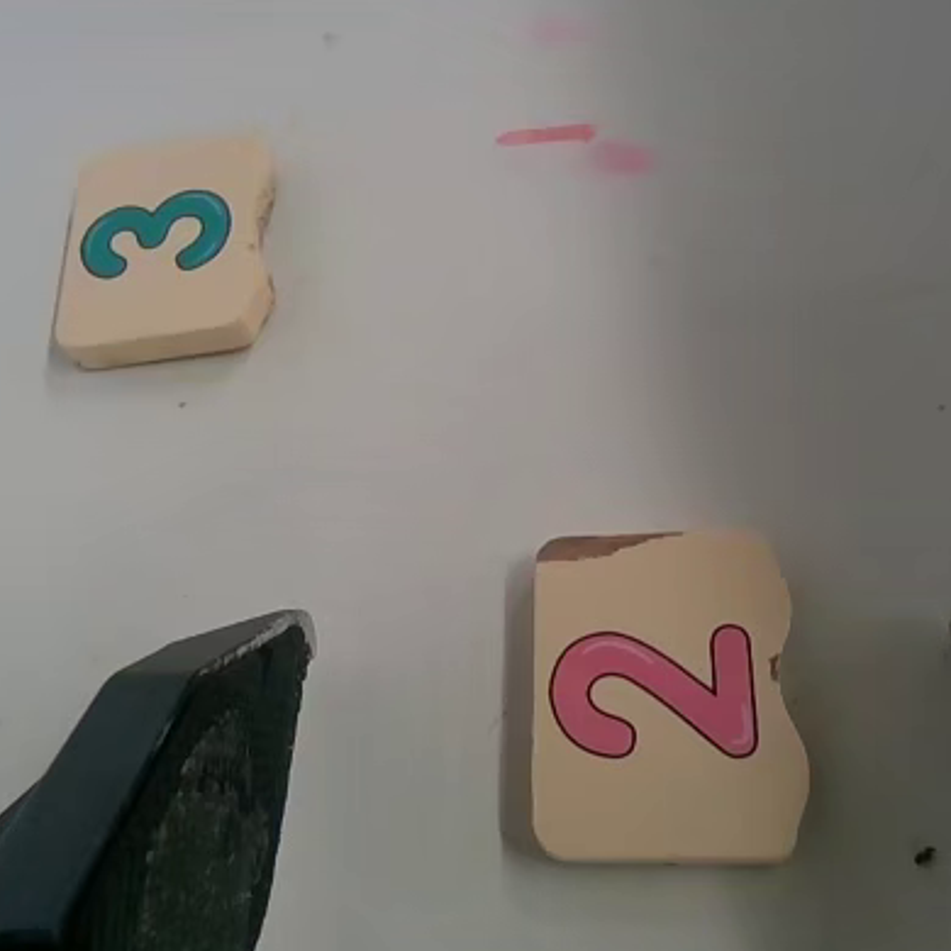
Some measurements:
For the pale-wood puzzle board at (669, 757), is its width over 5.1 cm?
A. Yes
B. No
B
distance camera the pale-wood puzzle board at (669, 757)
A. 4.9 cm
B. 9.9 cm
B
